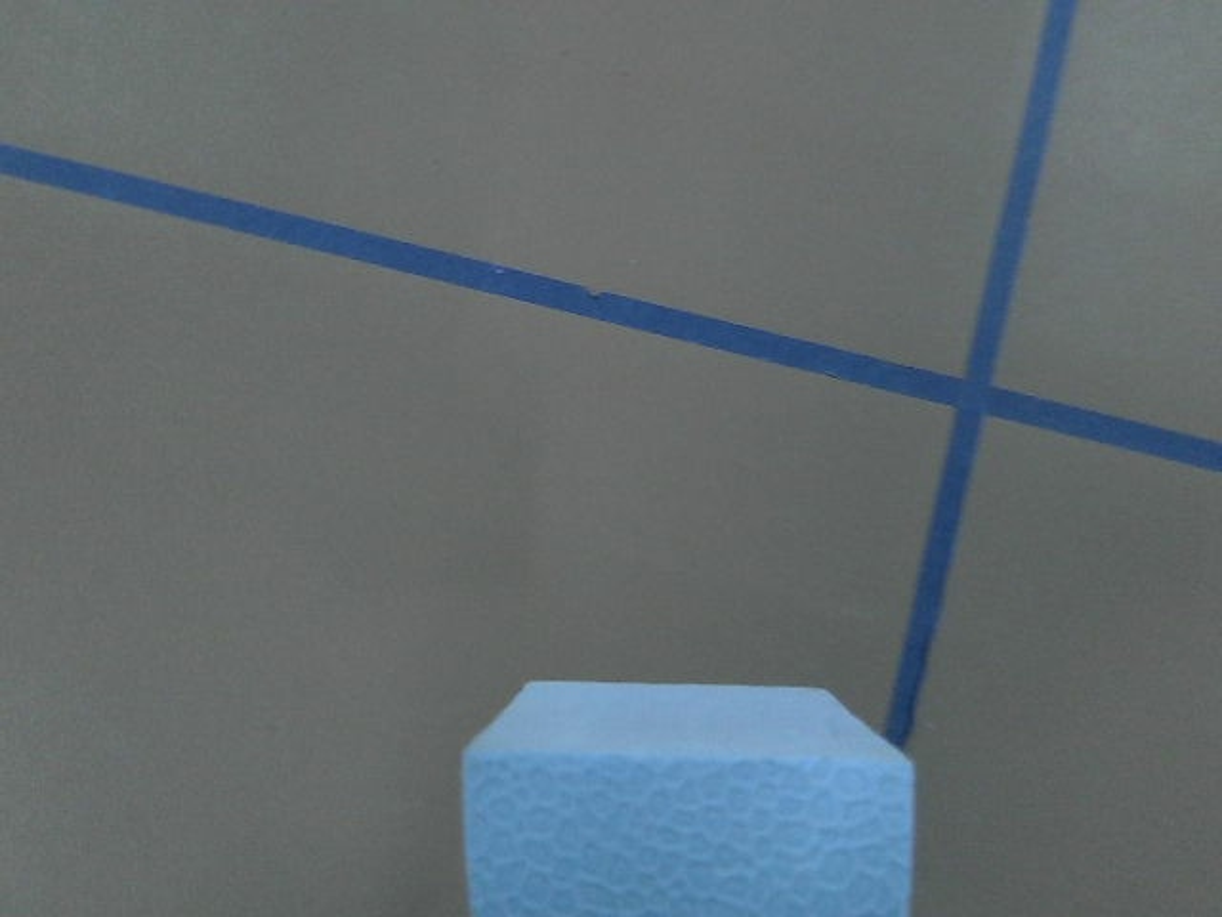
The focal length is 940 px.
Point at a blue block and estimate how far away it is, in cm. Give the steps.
Pixel: (621, 801)
Edges: (464, 799), (911, 799)
Size in the image = 911 - 464 = 447 px
True size: about 6.4 cm
Depth = focal length * true size / size in the image = 940 * 6.4 / 447 = 13.5 cm
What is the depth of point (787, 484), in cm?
33.5
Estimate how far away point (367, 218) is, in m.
0.33
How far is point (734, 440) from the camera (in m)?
0.33
